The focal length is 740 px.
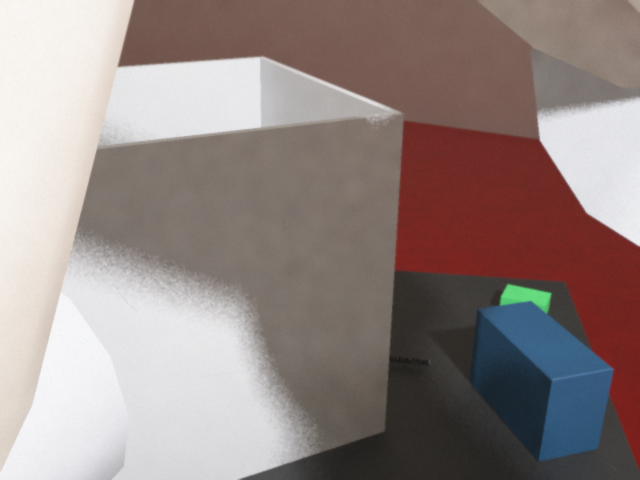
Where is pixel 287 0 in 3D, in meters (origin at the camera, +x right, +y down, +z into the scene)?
(-0.187, -1.377, 4.272)

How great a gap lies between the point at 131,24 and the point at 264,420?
4.807 m

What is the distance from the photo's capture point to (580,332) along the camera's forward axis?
63.2 centimetres

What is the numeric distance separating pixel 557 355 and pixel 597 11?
35.1 centimetres

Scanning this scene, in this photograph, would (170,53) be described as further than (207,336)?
Yes

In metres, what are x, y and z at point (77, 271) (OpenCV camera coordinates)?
(-0.119, 0.015, 0.364)

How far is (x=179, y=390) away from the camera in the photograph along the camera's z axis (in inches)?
16.42

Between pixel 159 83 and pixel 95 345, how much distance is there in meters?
0.332

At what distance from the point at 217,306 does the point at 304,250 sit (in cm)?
5.8

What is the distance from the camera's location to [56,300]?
0.200 meters

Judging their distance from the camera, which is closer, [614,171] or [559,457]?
[614,171]

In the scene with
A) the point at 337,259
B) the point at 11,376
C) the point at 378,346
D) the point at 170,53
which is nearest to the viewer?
the point at 11,376

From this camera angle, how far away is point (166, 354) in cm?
40.5

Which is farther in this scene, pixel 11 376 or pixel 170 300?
pixel 170 300

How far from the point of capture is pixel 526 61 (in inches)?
148.39

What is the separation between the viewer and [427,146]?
3.722 metres

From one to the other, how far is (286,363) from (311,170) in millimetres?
120

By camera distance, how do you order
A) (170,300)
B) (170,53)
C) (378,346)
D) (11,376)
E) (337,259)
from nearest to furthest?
(11,376), (170,300), (337,259), (378,346), (170,53)

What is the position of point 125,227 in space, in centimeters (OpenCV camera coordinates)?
(-9.6, -0.6, 36.7)

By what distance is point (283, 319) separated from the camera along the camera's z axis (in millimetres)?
433

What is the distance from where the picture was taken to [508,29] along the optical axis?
375.6cm

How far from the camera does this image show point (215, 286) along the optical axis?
403 millimetres

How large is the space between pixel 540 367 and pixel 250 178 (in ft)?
0.728
